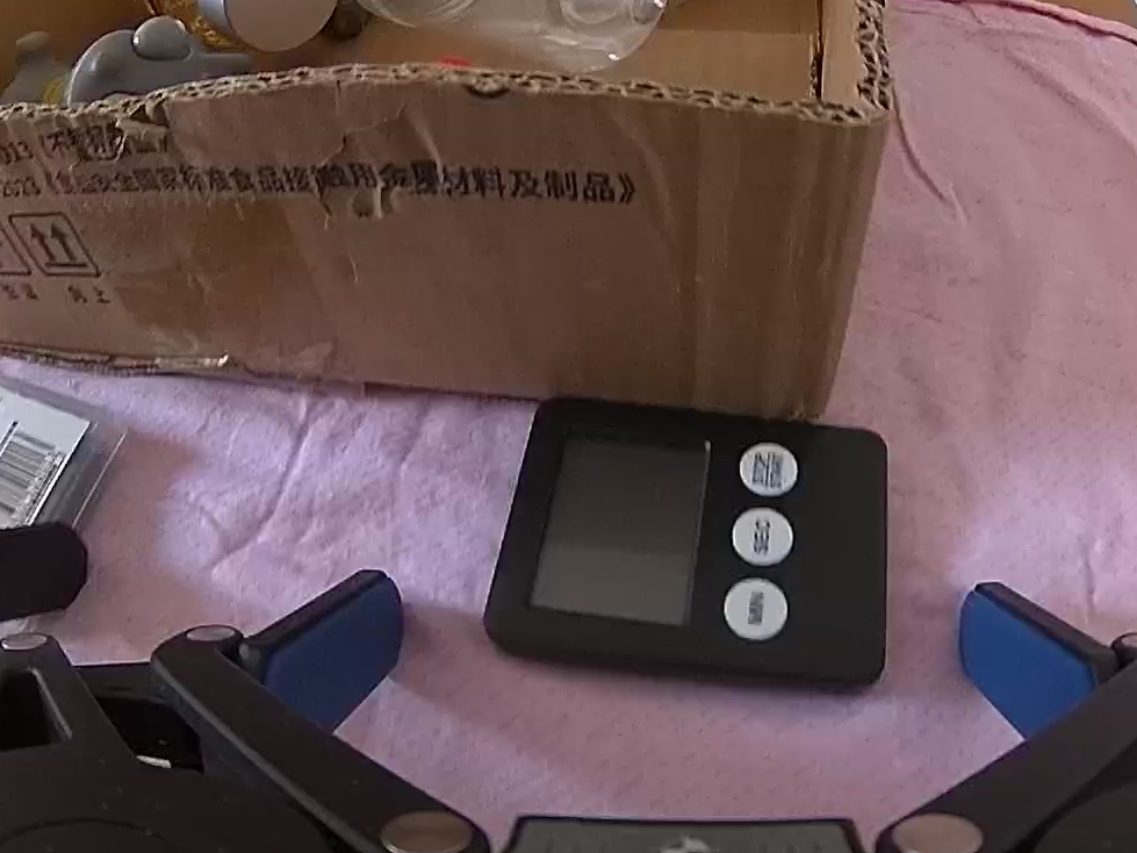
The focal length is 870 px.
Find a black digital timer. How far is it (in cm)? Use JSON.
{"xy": [664, 539], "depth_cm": 15.2}
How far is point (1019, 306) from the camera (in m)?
0.199
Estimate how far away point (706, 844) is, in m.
0.056
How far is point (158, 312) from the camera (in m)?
0.160
